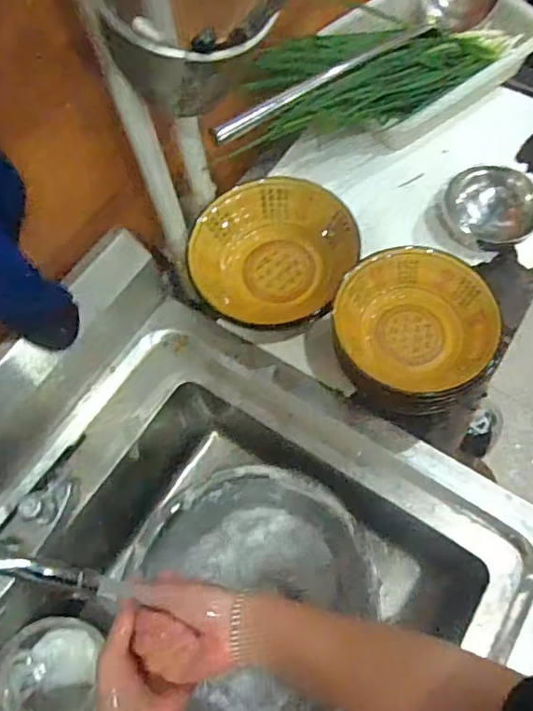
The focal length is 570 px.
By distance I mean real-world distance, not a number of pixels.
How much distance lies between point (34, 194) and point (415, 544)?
59.6 cm

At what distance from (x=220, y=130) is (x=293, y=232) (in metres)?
0.14

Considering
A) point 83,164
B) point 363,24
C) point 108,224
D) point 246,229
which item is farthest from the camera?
point 363,24

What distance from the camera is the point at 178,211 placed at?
2.159ft

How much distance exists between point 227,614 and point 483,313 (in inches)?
15.19

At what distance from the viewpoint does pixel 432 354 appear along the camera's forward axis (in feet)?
1.92

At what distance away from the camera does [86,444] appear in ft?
2.13

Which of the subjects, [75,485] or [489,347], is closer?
[489,347]

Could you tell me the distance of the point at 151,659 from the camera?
1.618 ft

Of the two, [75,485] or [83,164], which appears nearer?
[83,164]

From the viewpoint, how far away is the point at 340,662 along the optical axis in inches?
15.89

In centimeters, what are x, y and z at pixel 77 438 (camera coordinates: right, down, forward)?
(-21.3, 9.4, 66.7)

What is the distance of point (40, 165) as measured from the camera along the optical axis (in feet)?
1.72

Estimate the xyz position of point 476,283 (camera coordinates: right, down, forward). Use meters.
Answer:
(0.223, -0.077, 0.583)

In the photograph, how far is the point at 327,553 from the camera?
28.24 inches

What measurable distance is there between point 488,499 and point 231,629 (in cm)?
29.1

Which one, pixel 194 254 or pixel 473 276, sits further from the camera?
pixel 194 254

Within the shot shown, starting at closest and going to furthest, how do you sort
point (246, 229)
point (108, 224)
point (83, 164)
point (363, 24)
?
point (83, 164) < point (108, 224) < point (246, 229) < point (363, 24)

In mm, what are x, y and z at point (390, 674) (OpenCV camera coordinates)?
(84, 214, 379)

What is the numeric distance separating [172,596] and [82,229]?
14.57 inches

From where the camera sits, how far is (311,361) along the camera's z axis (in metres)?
0.67

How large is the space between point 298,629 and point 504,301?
18.33 inches

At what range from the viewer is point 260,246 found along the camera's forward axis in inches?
27.58
